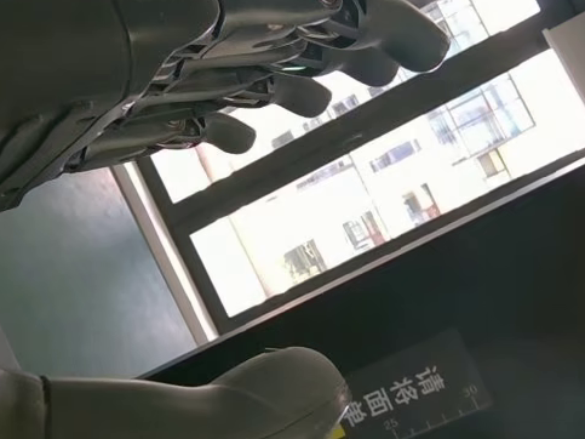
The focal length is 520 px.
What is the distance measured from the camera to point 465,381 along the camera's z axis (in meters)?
0.273

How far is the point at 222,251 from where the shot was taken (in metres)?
1.953

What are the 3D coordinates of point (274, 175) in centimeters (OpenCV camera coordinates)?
(-6.4, -15.5, 186.6)

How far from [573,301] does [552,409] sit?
5.7 cm

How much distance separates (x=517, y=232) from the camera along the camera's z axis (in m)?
0.271

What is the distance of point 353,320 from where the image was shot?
286 millimetres

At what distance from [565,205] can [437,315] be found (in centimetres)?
8.7

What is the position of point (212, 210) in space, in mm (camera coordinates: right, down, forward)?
(-290, -31, 1905)

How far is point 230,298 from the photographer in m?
1.930

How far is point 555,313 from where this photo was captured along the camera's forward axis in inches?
10.42

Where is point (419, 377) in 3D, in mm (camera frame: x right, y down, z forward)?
(69, 85, 278)

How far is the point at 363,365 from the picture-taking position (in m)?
0.284

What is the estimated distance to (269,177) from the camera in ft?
6.135

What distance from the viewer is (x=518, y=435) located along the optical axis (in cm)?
26.7
